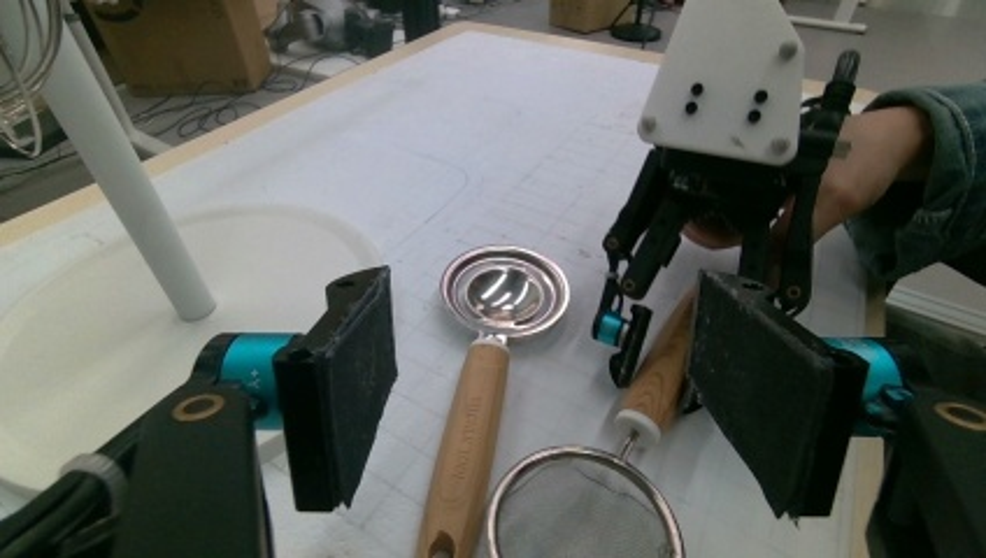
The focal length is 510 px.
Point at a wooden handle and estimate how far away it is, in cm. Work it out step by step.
Location: (461, 477)
Edges: (443, 446), (491, 456)
Span in the image = sqrt((491 - 443)**2 + (456 - 446)**2) = 49 px
True span ~ 2.0 cm
Distance = focal length * true span / span in the image = 510 * 2.0 / 49 = 20.8 cm
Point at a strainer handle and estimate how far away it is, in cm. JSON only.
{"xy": [652, 398], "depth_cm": 21.7}
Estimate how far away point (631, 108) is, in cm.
50.9
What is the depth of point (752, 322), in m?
0.082
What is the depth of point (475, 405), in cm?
22.1
